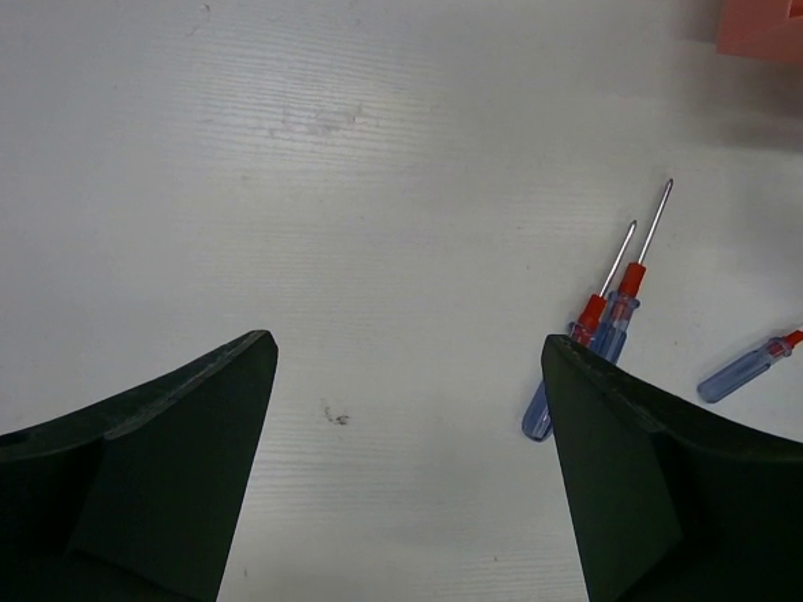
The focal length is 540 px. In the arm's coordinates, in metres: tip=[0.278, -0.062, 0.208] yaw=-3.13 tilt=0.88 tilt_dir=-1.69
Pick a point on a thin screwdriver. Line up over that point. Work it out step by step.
Thin screwdriver: at (753, 363)
Spot straight below the gripper: (375, 305)
Offset right in the image ≈ 0.259 m
Offset up in the image ≈ -0.041 m
Image right, in the arm's axes = (cos(yaw), sin(yaw)) = (cos(-3.13), sin(-3.13)) = (-1.000, -0.012)
Image up, in the arm's axes = (-sin(yaw), cos(yaw)) = (0.012, -1.000)
Move = offset right · image right + offset up · image up = 0.259 · (-1.000, -0.012) + (-0.041) · (0.012, -1.000) = (-0.259, 0.038) m
New position = tip + move = (0.278, -0.062) + (-0.259, 0.038) = (0.019, -0.024) m
Distance to move = √((-0.259)² + 0.038²) = 0.262 m
Lined up before moving (within 0.02 m)? 0.262 ≥ 0.02, so no
